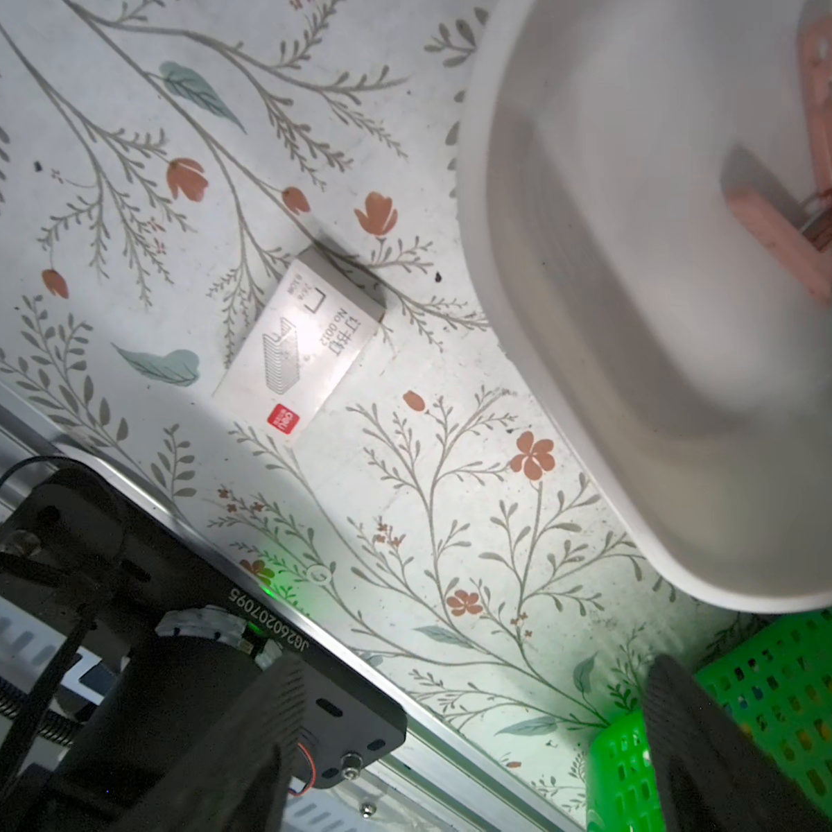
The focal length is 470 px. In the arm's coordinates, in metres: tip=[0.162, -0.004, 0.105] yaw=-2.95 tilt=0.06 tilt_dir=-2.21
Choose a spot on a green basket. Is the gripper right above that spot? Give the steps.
Green basket: pixel (813, 684)
Going straight down, the gripper lands at: (459, 451)
Error right in the picture ≈ 0.135 m
Error up in the picture ≈ -0.079 m
Picture right, in the arm's axes = (cos(yaw), sin(yaw)) = (cos(-2.95), sin(-2.95)) = (-0.982, -0.190)
Picture up, in the arm's axes = (-sin(yaw), cos(yaw)) = (0.190, -0.982)
Move = error right × picture right + error up × picture up = 0.135 × (-0.982, -0.190) + (-0.079) × (0.190, -0.982) = (-0.148, 0.052) m
Target = tip + move = (0.162, -0.004) + (-0.148, 0.052) = (0.014, 0.048) m
Length of the move = √((-0.148)² + 0.052²) = 0.157 m
Lined up (within 0.02 m)? 0.157 ≥ 0.02, so no
